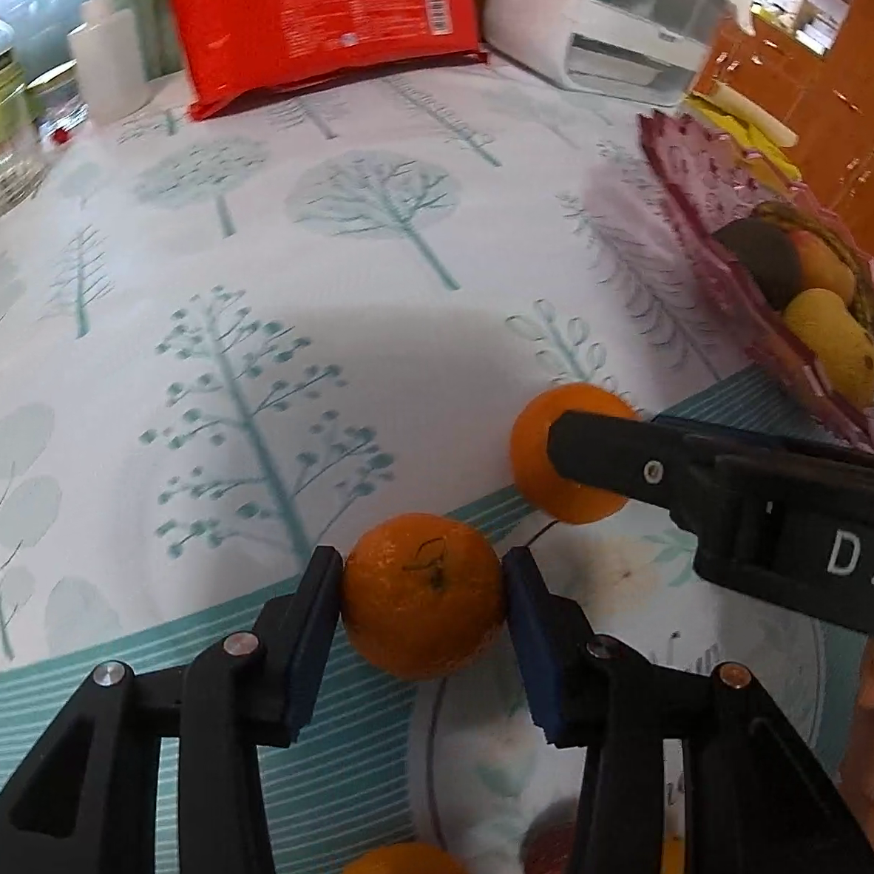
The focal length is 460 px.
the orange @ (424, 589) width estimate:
3.9 cm.
